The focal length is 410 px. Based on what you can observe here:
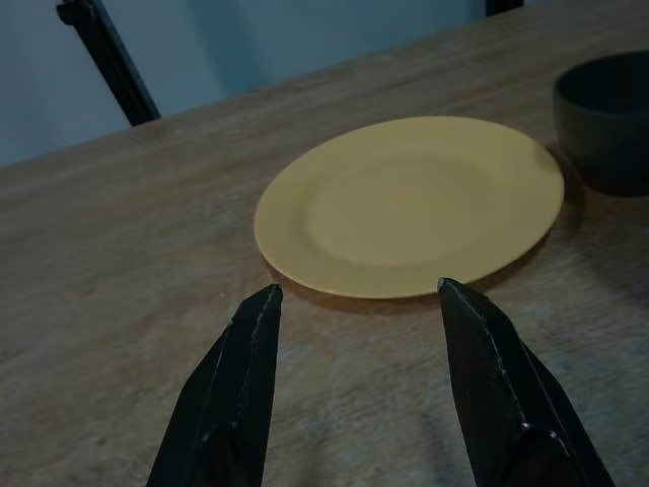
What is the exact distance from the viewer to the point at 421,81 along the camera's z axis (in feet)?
1.495

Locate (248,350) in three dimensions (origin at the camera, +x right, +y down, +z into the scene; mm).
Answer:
(-15, 21, 78)

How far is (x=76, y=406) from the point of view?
21.7 centimetres

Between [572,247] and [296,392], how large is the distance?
16.8 cm

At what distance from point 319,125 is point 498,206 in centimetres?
22.5

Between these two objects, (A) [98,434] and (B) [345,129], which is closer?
(A) [98,434]

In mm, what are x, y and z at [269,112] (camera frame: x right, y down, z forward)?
(-70, -154, 495)

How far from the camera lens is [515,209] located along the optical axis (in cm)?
25.3

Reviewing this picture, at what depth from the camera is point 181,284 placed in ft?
0.899

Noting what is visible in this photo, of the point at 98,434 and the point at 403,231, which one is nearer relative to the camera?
the point at 98,434

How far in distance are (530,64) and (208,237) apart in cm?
36.2

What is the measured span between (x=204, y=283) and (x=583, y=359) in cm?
21.3

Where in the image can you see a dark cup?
(606, 121)

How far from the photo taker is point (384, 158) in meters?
0.345

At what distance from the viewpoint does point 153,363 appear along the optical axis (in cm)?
22.8

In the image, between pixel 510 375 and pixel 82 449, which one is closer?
pixel 510 375

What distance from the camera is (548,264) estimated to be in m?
0.222

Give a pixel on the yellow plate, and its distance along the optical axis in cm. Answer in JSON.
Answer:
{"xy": [411, 204], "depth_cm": 29.2}

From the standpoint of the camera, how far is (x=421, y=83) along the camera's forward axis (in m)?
0.451
